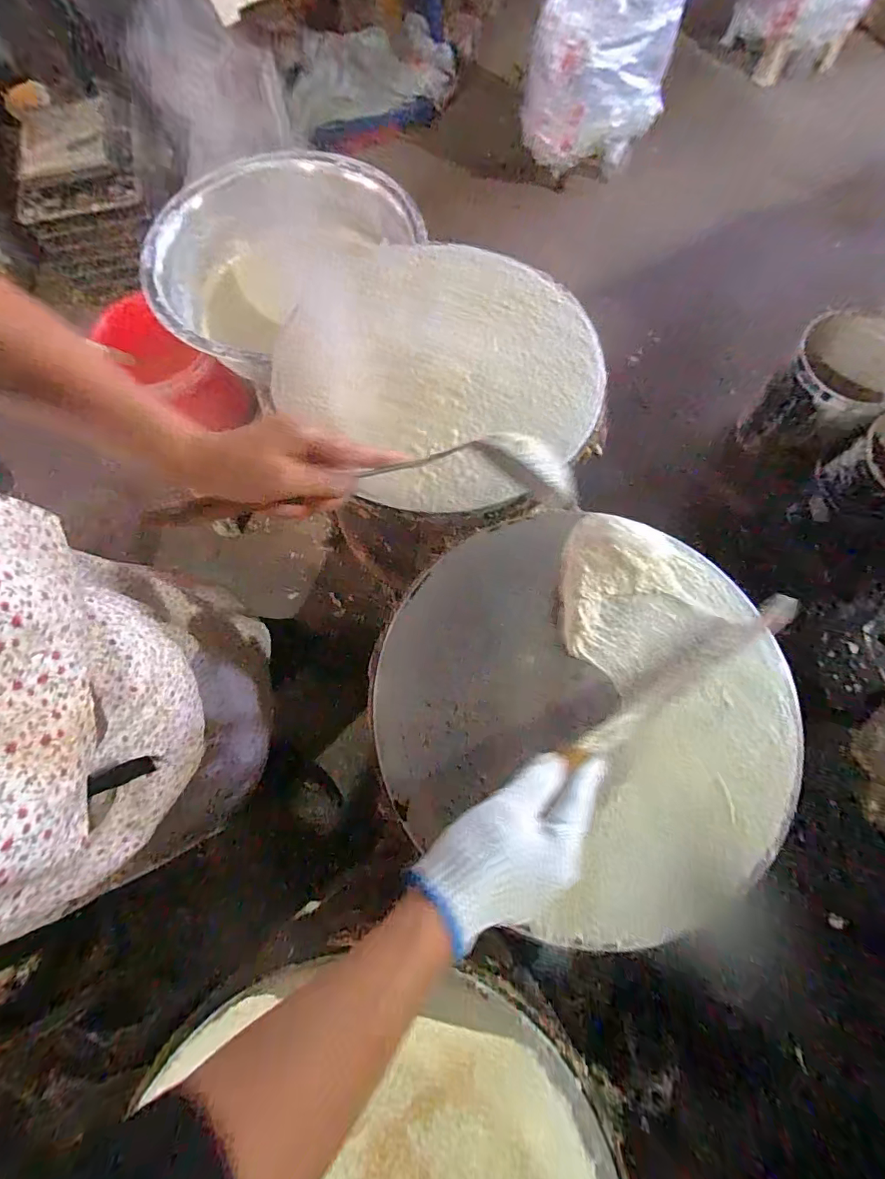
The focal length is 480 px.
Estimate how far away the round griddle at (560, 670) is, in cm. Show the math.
Endpoints: (586, 513), (586, 953)
True span ≈ 40.9 cm
Apparent span = 953 - 513 = 440 px
Depth = focal length × true span / apparent span = 480 × 40.9 / 440 = 44.6 cm
